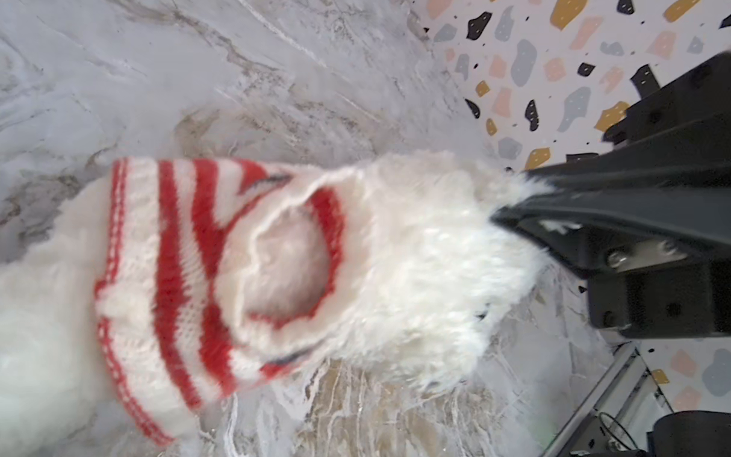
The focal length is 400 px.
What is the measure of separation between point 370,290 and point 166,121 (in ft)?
0.847

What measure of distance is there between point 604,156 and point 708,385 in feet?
2.154

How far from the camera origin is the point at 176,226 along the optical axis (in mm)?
105

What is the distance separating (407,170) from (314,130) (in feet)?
0.922

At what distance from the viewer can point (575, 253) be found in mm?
208

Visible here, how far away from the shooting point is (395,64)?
62.7 centimetres

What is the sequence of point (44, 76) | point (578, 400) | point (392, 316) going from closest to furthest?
1. point (392, 316)
2. point (44, 76)
3. point (578, 400)

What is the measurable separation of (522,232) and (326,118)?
312 mm

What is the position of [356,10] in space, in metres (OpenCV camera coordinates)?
(-0.022, -0.277, 0.626)

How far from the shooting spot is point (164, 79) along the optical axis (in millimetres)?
338

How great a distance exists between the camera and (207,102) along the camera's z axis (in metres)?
0.358

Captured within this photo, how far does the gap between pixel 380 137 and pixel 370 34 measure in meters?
0.186

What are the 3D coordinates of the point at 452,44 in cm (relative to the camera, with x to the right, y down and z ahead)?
(13.7, -28.8, 80.4)

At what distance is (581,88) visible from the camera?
71.2 centimetres

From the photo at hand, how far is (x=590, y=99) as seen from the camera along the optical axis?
70.7 centimetres

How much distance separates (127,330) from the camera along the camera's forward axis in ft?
0.326

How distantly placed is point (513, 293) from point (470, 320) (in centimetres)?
2.5

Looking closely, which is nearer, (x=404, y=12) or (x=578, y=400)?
(x=578, y=400)

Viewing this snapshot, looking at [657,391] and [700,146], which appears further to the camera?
[657,391]

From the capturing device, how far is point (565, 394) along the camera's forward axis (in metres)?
0.510

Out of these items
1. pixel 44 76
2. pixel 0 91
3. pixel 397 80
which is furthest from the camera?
pixel 397 80

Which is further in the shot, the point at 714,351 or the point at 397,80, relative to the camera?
the point at 714,351

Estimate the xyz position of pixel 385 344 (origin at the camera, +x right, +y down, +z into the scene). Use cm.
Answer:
(0.8, 4.8, 17.7)
